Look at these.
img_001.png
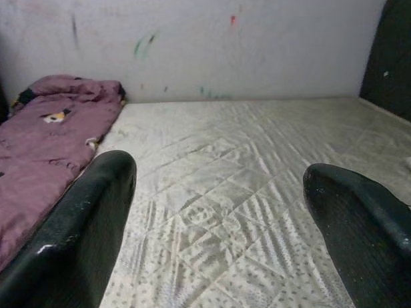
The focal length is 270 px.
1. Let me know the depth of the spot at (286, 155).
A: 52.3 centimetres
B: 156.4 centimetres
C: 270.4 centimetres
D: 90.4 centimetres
D
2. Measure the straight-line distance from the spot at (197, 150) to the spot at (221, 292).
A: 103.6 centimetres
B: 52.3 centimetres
B
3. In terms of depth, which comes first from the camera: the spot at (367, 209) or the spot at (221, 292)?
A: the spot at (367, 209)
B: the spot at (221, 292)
A
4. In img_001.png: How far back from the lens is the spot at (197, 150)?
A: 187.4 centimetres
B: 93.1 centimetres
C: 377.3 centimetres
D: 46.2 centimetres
B
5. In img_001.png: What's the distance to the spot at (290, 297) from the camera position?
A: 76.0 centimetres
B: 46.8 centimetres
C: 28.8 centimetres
B
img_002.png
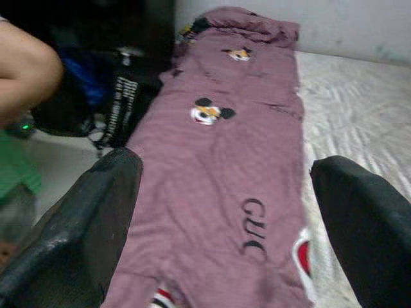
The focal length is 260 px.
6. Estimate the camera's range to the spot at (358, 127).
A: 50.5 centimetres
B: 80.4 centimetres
B
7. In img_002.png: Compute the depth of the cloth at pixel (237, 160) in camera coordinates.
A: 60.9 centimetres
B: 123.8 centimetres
A
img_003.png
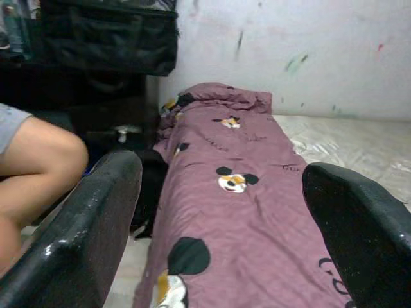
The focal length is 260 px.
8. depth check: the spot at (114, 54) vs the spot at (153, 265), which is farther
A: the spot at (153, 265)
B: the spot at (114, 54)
B
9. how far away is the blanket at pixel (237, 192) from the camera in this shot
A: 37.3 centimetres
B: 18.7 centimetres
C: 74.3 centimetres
C
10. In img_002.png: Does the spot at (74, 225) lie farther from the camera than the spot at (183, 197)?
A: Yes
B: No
B
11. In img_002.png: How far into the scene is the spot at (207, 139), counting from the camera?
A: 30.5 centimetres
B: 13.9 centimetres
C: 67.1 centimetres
C
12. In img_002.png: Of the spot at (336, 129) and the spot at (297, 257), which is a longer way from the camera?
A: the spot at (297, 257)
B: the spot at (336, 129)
B
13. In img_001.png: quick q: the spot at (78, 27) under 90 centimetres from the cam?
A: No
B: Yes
A
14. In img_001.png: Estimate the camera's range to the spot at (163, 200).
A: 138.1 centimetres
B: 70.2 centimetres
B
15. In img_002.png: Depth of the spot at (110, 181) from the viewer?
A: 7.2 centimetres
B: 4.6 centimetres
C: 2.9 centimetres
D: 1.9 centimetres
A
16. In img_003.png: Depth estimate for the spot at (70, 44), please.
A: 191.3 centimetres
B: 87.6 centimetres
B
